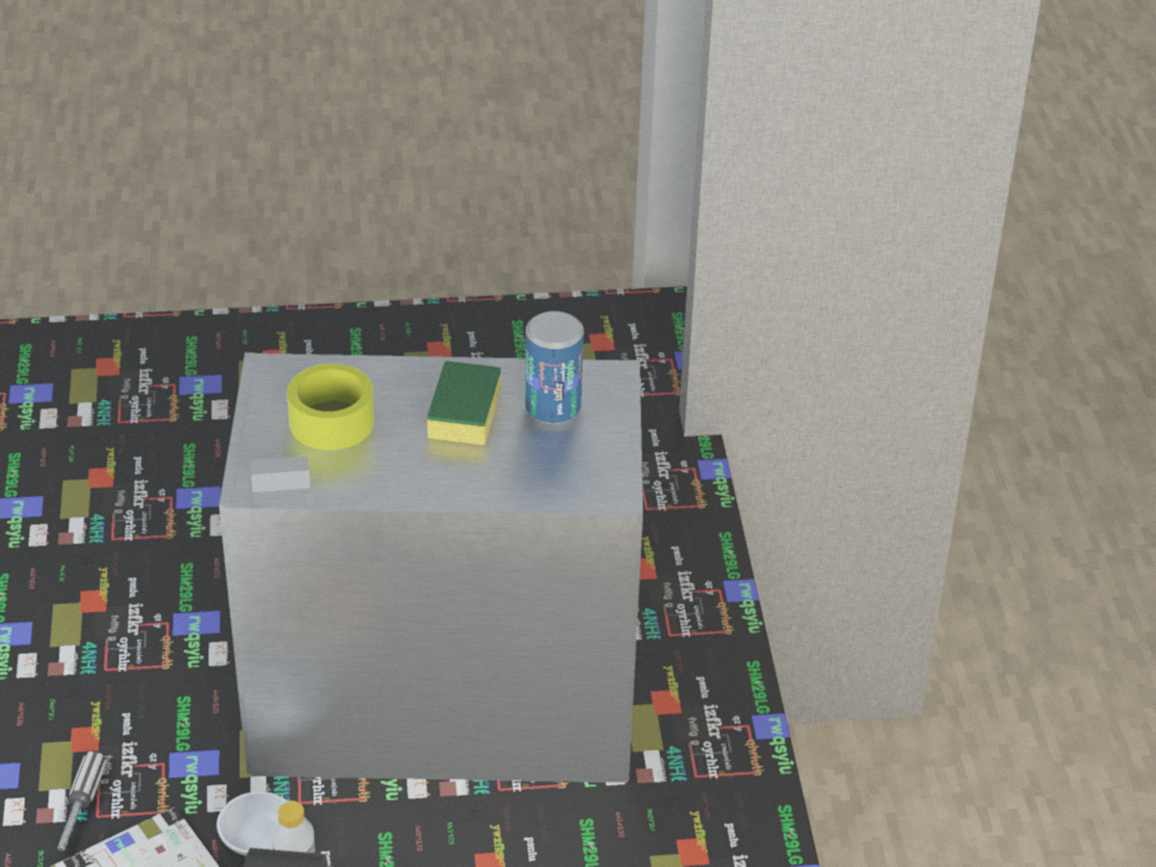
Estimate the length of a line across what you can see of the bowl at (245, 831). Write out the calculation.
Actual size ≈ 7.8 cm
Endpoints: (239, 853), (257, 792)
Size in the image = √((257 - 239)² + (853 - 792)²) = 64 px
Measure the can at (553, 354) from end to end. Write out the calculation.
Actual size ≈ 13.3 cm
Endpoints: (552, 423), (555, 311)
Size in the image = √((555 - 552)² + (423 - 311)²) = 112 px
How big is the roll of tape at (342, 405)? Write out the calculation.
Actual size ≈ 9.7 cm
Endpoints: (288, 408), (373, 404)
Size in the image = √((373 - 288)² + (408 - 404)²) = 85 px
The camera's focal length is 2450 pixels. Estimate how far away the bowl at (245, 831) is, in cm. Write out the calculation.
Distance from the camera = focal length · actual size / size in the image = 2450 · 7.8 / 64 = 298.6 cm
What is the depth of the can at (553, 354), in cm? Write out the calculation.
Distance from the camera = focal length · actual size / size in the image = 2450 · 13.3 / 112 = 290.9 cm
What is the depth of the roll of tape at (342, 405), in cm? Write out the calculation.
Distance from the camera = focal length · actual size / size in the image = 2450 · 9.7 / 85 = 279.6 cm
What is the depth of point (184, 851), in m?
2.94
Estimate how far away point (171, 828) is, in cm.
296.6
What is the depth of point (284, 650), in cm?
289.7
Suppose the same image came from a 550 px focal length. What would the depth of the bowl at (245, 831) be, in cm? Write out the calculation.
Distance from the camera = focal length · actual size / size in the image = 550 · 7.8 / 64 = 67.0 cm
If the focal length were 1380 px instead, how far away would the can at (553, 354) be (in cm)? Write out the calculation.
Distance from the camera = focal length · actual size / size in the image = 1380 · 13.3 / 112 = 163.9 cm
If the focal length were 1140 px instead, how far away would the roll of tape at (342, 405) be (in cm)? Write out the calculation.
Distance from the camera = focal length · actual size / size in the image = 1140 · 9.7 / 85 = 130.1 cm
